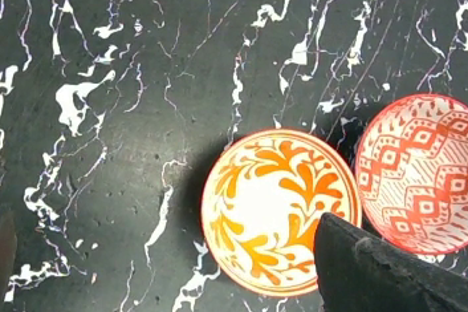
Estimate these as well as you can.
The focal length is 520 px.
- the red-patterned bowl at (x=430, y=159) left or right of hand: Right
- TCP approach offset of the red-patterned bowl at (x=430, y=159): 7.4 in
